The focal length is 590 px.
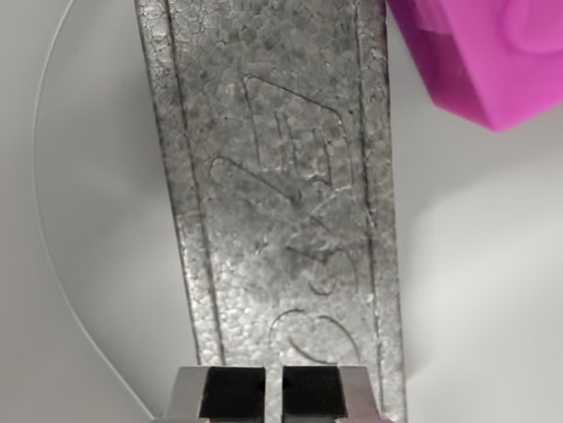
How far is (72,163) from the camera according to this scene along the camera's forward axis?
145 mm

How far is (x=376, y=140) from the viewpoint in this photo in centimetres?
13.0

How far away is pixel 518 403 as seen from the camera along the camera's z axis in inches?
6.91

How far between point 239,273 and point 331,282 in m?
0.022

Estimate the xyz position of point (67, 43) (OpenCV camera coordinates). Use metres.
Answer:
(-0.048, -0.038, 0.137)

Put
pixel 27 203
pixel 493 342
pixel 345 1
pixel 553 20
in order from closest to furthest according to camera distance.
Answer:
pixel 553 20 < pixel 345 1 < pixel 27 203 < pixel 493 342

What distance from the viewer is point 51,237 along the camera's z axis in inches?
5.88

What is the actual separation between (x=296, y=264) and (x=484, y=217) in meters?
0.058

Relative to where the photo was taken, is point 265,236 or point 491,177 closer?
point 265,236

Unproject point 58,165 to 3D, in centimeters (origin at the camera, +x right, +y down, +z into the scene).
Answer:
(-5.4, -1.1, 14.5)

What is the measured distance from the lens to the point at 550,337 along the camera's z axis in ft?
0.556

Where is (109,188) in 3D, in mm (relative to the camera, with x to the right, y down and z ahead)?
(-43, -6, 148)

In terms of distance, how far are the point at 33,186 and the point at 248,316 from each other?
61 millimetres

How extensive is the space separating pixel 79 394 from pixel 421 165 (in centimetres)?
11.1

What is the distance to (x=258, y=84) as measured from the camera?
12.7 centimetres

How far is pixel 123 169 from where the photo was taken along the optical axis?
14.7cm

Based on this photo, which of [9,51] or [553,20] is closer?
[553,20]

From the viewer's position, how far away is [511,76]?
0.337 ft

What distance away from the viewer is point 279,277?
5.52 inches

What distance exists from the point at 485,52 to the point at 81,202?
0.100m

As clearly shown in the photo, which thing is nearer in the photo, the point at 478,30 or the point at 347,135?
the point at 478,30

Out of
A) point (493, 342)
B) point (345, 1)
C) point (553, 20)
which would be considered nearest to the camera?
point (553, 20)

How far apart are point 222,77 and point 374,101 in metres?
0.033
